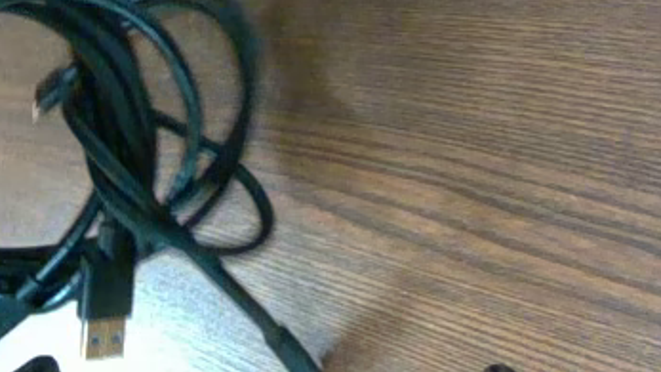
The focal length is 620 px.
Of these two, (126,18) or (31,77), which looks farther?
(31,77)

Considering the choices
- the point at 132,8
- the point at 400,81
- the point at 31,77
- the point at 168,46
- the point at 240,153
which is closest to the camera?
the point at 132,8

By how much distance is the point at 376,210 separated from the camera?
0.757 ft

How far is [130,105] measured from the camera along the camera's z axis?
0.608 ft

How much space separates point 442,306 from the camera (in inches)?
8.66

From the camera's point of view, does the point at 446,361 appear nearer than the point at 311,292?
Yes

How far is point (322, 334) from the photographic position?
9.40 inches

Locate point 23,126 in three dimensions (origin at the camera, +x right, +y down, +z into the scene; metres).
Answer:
(-0.162, -0.031, 0.311)

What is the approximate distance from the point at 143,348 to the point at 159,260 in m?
0.041

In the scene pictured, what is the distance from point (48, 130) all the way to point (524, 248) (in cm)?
23.3

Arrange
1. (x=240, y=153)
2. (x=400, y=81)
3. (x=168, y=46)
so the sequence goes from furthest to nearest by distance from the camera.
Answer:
(x=240, y=153) → (x=400, y=81) → (x=168, y=46)

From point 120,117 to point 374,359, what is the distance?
0.125m

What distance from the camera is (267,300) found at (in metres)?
0.249

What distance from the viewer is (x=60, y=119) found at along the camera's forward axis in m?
0.300

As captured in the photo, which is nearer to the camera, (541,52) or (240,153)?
(541,52)

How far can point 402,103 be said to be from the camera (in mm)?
227

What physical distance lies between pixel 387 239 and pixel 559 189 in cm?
6.0

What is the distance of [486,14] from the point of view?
0.215 meters

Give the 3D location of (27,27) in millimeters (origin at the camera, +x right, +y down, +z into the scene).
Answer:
(-160, -84, 311)

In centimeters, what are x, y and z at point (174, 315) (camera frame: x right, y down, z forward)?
(-6.9, 5.7, 26.8)

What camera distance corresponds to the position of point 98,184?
0.185 m

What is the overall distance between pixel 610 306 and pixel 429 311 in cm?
5.7

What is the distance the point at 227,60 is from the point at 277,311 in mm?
106
